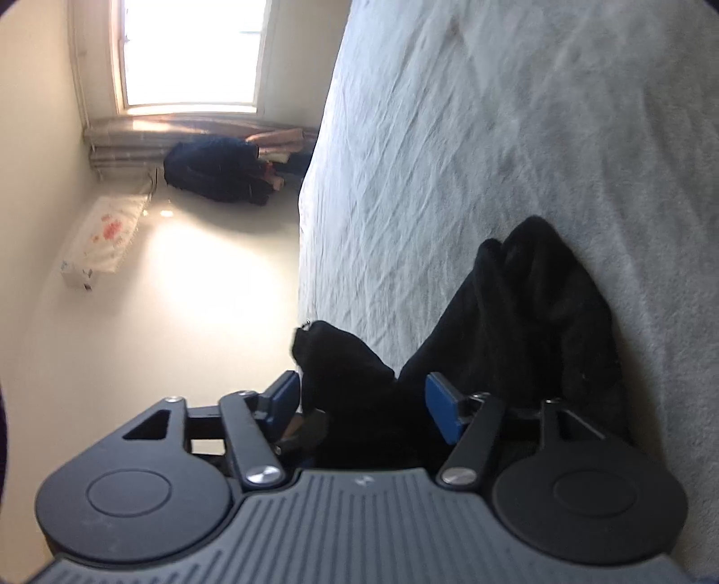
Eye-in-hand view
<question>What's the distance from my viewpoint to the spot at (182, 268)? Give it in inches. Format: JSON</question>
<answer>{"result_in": 88.1}</answer>
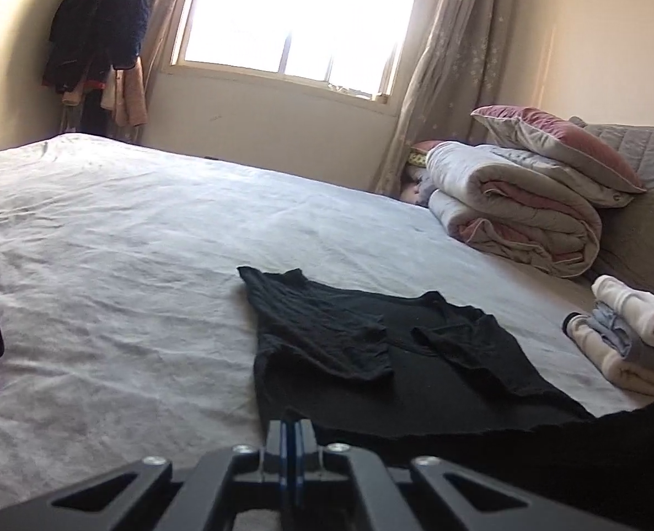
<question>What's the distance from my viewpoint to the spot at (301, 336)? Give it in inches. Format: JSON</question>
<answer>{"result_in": 13.8}</answer>
